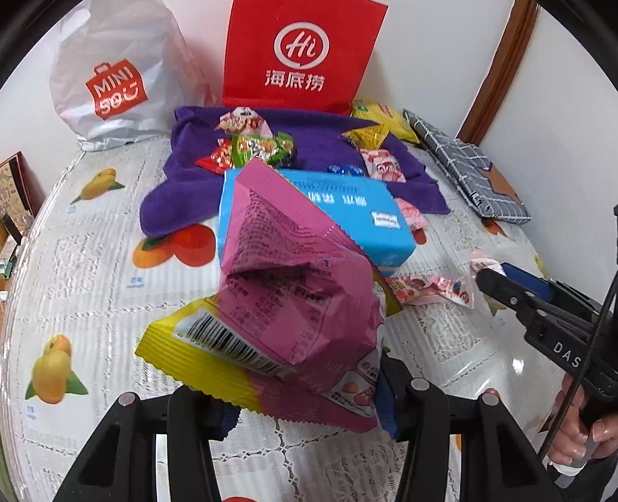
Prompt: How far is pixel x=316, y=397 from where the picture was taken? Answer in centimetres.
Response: I'd say 7.3 centimetres.

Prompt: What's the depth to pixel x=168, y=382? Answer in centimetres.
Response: Around 13.5 centimetres.

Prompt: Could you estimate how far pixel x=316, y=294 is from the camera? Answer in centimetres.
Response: Roughly 6.9 centimetres.

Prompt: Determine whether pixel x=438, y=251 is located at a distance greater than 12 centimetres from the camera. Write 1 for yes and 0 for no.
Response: 1

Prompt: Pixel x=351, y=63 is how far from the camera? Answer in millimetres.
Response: The depth is 324 millimetres.

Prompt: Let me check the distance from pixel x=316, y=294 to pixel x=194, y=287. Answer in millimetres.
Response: It comes to 154 millimetres.

